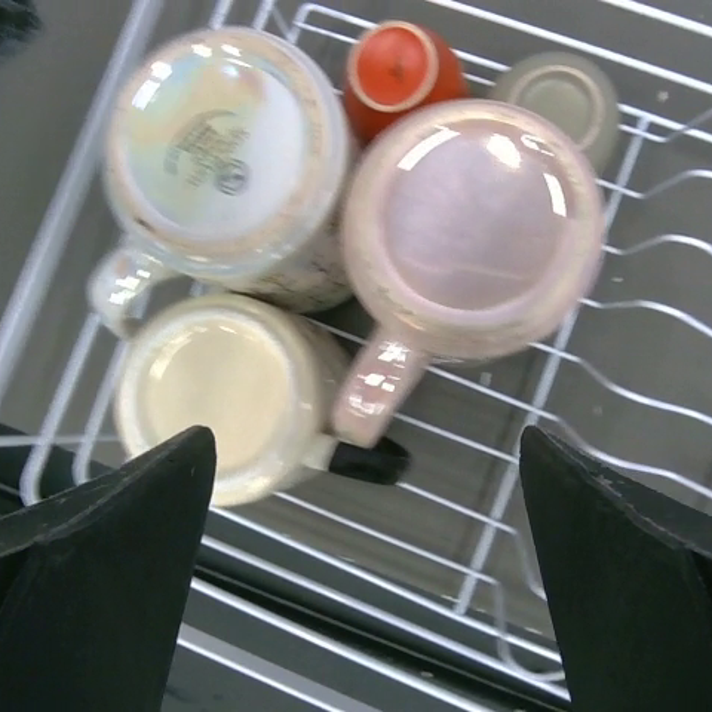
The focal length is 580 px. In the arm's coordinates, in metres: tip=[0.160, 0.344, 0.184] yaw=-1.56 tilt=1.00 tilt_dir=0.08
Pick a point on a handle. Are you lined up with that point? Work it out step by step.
Handle: at (389, 367)
Spot straight below the gripper: (394, 437)
Gap right in the picture: about 0.002 m
Gap up in the picture: about 0.025 m
Picture right, in the arm's axes = (cos(yaw), sin(yaw)) = (cos(-1.56), sin(-1.56)) = (0.011, -1.000)
Picture up, in the arm's axes = (-sin(yaw), cos(yaw)) = (1.000, 0.011)
Move = gap right * picture right + gap up * picture up = 0.002 * (0.011, -1.000) + 0.025 * (1.000, 0.011) = (0.025, -0.002) m
Target = tip + move = (0.160, 0.344) + (0.025, -0.002) = (0.185, 0.342) m
Distance to move = sqrt(0.025^2 + (-0.002)^2) = 0.025 m
Lined up (within 0.02 m)? 0.025 >= 0.02, so no
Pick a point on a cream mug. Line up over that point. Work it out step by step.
Cream mug: at (475, 223)
Spot straight below the gripper: (394, 437)
Gap right in the picture: about 0.032 m
Gap up in the picture: about 0.069 m
Picture right, in the arm's axes = (cos(yaw), sin(yaw)) = (cos(-1.56), sin(-1.56)) = (0.011, -1.000)
Picture up, in the arm's axes = (-sin(yaw), cos(yaw)) = (1.000, 0.011)
Move = gap right * picture right + gap up * picture up = 0.032 * (0.011, -1.000) + 0.069 * (1.000, 0.011) = (0.069, -0.031) m
Target = tip + move = (0.160, 0.344) + (0.069, -0.031) = (0.229, 0.313) m
Distance to move = sqrt(0.069^2 + (-0.031)^2) = 0.076 m
Lined up to begin with (within 0.02 m)? 0.076 >= 0.02, so no
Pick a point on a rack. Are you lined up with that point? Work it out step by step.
Rack: at (709, 162)
Spot straight below the gripper: (394, 437)
Gap right in the picture: about 0.170 m
Gap up in the picture: about 0.150 m
Picture right, in the arm's axes = (cos(yaw), sin(yaw)) = (cos(-1.56), sin(-1.56)) = (0.011, -1.000)
Picture up, in the arm's axes = (-sin(yaw), cos(yaw)) = (1.000, 0.011)
Move = gap right * picture right + gap up * picture up = 0.170 * (0.011, -1.000) + 0.150 * (1.000, 0.011) = (0.152, -0.168) m
Target = tip + move = (0.160, 0.344) + (0.152, -0.168) = (0.312, 0.176) m
Distance to move = sqrt(0.152^2 + (-0.168)^2) = 0.227 m
Lined up (within 0.02 m)? 0.227 >= 0.02, so no
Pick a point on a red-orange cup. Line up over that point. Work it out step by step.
Red-orange cup: at (402, 67)
Spot straight below the gripper: (394, 437)
Gap right in the picture: about 0.006 m
Gap up in the picture: about 0.158 m
Picture right, in the arm's axes = (cos(yaw), sin(yaw)) = (cos(-1.56), sin(-1.56)) = (0.011, -1.000)
Picture up, in the arm's axes = (-sin(yaw), cos(yaw)) = (1.000, 0.011)
Move = gap right * picture right + gap up * picture up = 0.006 * (0.011, -1.000) + 0.158 * (1.000, 0.011) = (0.158, -0.004) m
Target = tip + move = (0.160, 0.344) + (0.158, -0.004) = (0.318, 0.340) m
Distance to move = sqrt(0.158^2 + (-0.004)^2) = 0.158 m
Lined up to begin with (within 0.02 m)? 0.158 >= 0.02, so no
